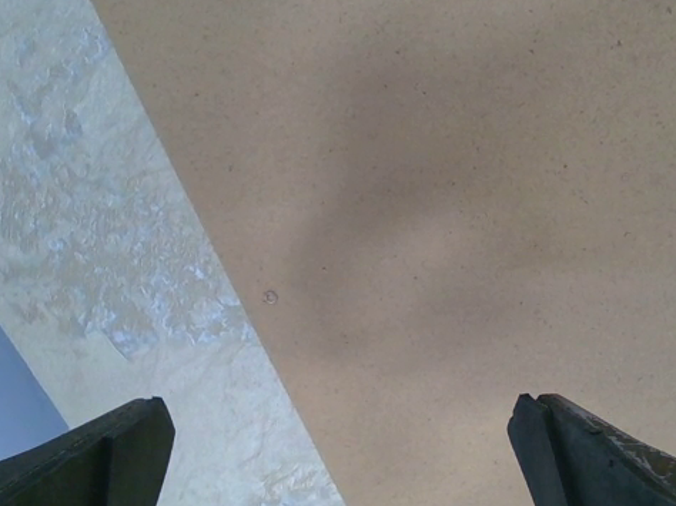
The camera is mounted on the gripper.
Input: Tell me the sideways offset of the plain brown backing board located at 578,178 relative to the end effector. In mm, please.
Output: right: 65 mm
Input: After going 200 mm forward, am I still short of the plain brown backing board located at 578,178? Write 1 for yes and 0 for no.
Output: 0
